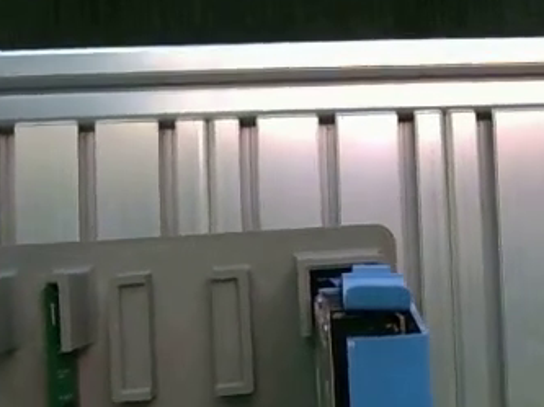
Which one is more in the foreground, the spot at 370,182 or the disk located at 366,376?
Depth-wise, of the spot at 370,182 and the disk located at 366,376, the nearer is the disk located at 366,376.

How far into the scene is the green memory stick located at 66,398, counting from the camera?
The green memory stick located at 66,398 sits 0.30 meters from the camera.

Could you work out the distance between the green memory stick located at 66,398 and the disk located at 366,376?
The vector from the green memory stick located at 66,398 to the disk located at 366,376 has a length of 0.19 meters.

Checking: how far is the spot at 28,95 from my camera right now?
The spot at 28,95 appears at a camera distance of 0.33 meters.

how about the spot at 361,205, is it farther than 0.55 meters from the camera
Reply YES or NO.
NO

please estimate depth for the spot at 250,200
Judging by eye, the spot at 250,200 is 0.32 meters from the camera.

does the spot at 61,120 sit further than 0.5 meters away from the lens
Reply YES or NO.
NO

Between the spot at 250,200 and the spot at 361,205, what's the distance?
The distance of the spot at 250,200 from the spot at 361,205 is about 0.06 meters.

